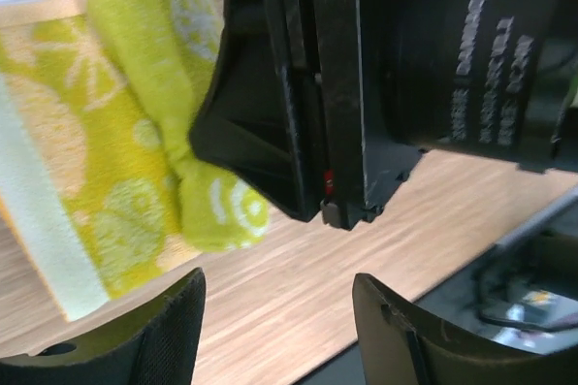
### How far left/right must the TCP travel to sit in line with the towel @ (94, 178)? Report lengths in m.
Left: 0.086 m.

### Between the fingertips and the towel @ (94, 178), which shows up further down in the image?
The fingertips.

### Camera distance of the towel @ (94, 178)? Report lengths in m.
Roughly 0.172 m.

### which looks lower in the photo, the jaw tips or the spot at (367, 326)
The spot at (367, 326).

